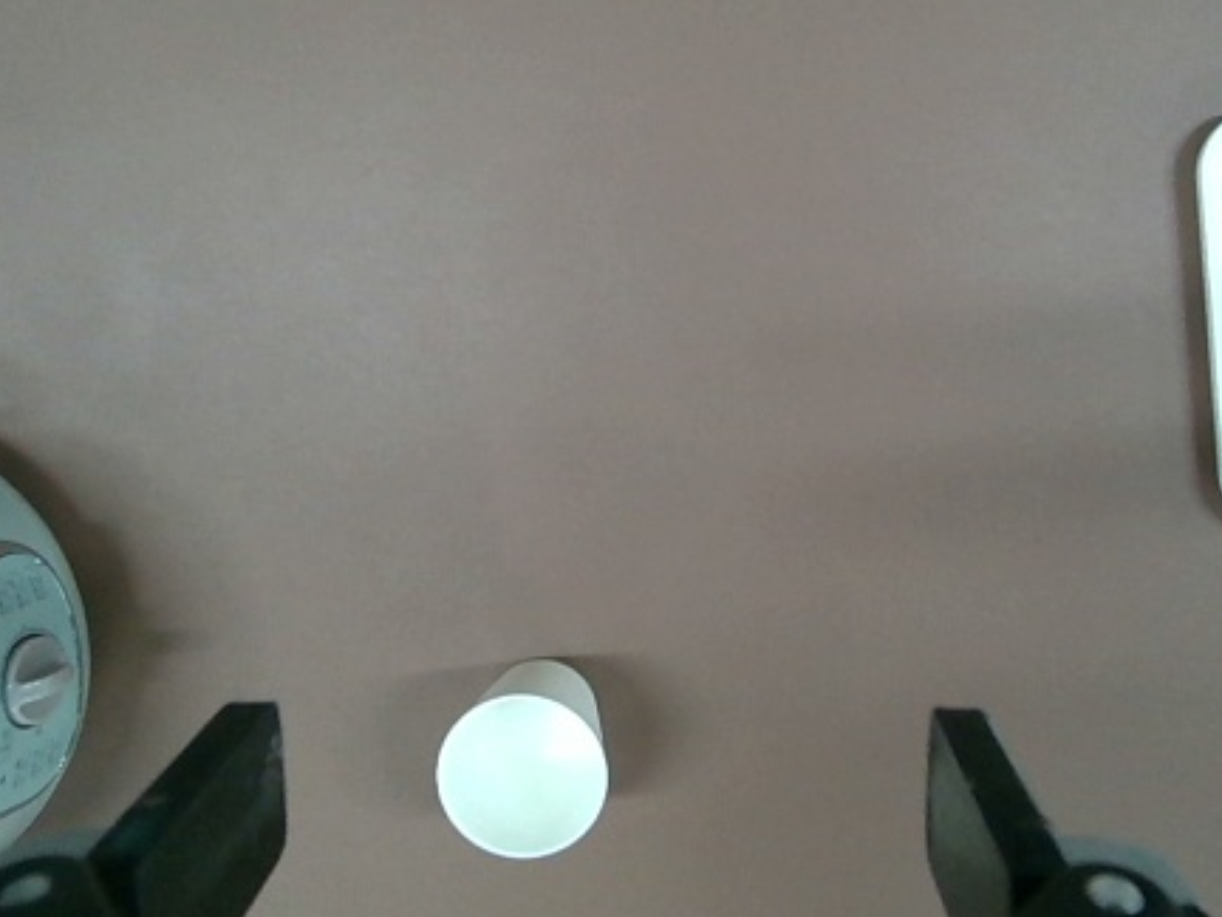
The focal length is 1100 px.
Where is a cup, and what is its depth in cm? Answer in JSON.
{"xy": [524, 765], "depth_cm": 49.5}
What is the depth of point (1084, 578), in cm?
57.7
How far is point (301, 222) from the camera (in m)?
0.568
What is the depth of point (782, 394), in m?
0.572
